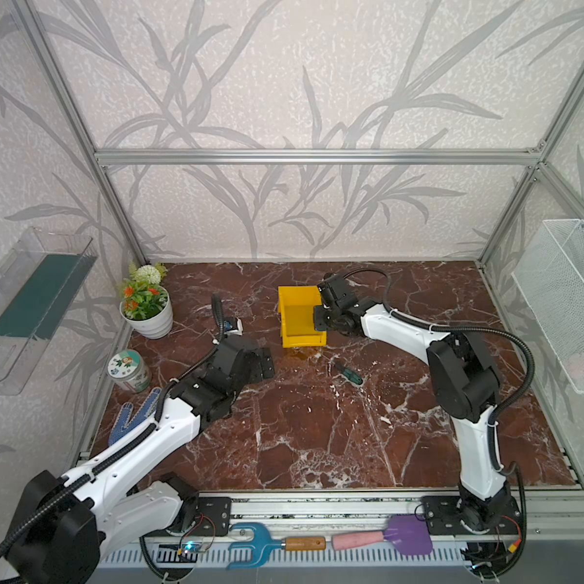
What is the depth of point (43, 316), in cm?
62.7
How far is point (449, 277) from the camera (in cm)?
119.8
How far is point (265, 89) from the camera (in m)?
0.855
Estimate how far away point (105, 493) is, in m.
0.425
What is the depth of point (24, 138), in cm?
74.7
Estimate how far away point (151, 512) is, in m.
0.567
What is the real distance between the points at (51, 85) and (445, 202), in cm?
107.1
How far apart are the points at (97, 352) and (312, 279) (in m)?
0.674
